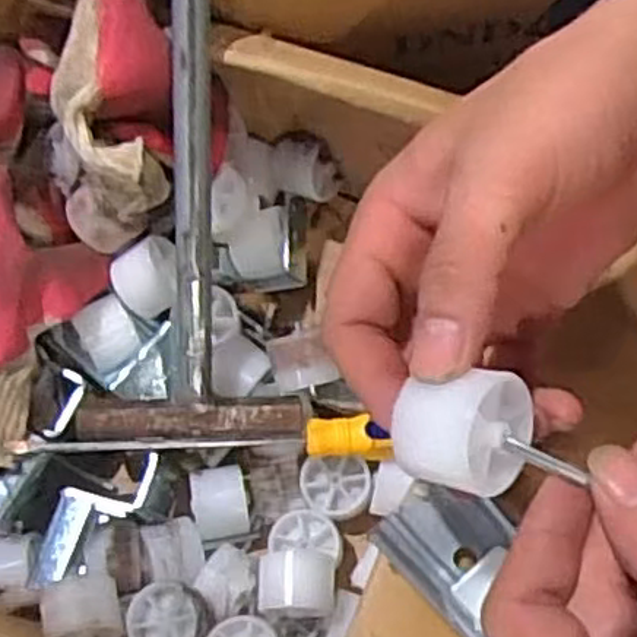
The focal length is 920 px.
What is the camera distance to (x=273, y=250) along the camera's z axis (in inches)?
18.99

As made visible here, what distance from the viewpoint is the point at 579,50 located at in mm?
269

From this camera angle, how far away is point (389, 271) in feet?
0.93

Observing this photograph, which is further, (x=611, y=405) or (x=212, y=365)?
(x=212, y=365)

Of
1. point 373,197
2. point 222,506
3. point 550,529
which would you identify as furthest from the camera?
point 222,506

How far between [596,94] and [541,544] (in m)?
0.12

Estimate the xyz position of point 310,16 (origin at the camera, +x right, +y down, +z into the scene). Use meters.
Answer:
(-0.003, -0.133, 0.426)

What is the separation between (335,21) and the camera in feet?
1.41

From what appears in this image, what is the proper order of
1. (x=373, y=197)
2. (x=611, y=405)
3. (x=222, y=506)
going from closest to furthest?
1. (x=373, y=197)
2. (x=611, y=405)
3. (x=222, y=506)

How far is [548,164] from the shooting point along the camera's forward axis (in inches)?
9.72

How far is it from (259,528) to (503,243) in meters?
0.26

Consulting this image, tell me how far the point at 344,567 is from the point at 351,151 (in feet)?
0.68

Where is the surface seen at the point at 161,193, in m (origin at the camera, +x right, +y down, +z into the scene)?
(-0.076, -0.060, 0.457)

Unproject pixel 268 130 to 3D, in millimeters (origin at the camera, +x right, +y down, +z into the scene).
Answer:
(-26, -97, 493)

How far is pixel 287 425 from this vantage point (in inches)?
17.27

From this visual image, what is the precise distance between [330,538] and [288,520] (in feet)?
0.07

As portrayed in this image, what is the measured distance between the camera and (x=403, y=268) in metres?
0.28

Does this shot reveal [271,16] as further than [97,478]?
No

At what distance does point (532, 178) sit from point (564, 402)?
7.2 centimetres

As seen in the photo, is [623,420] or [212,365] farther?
[212,365]

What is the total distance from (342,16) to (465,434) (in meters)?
0.25

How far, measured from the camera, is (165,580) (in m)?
0.42

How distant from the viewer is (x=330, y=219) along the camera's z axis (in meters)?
0.51
